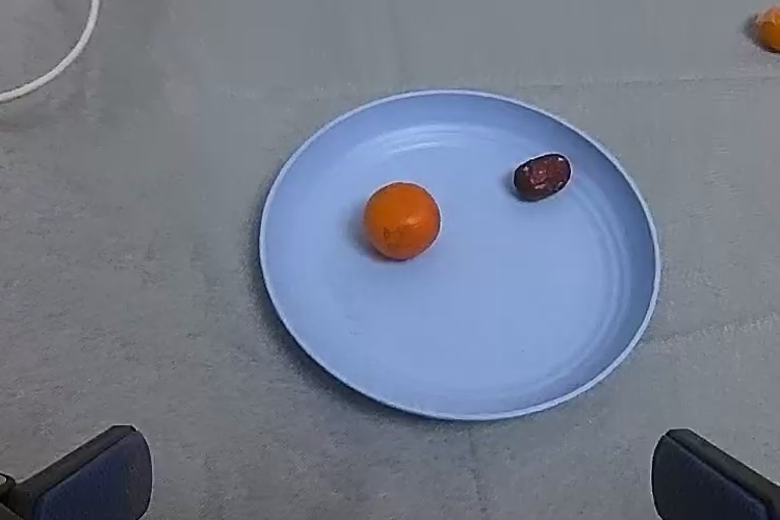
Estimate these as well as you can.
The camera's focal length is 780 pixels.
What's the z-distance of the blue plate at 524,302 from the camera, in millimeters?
382 mm
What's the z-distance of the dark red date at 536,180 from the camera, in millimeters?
409 mm
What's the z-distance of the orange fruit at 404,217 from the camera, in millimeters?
378 mm
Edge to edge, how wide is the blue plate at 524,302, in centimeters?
20.0 cm
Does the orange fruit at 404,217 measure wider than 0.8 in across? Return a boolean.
True
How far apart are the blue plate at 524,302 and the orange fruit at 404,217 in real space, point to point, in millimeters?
73 mm
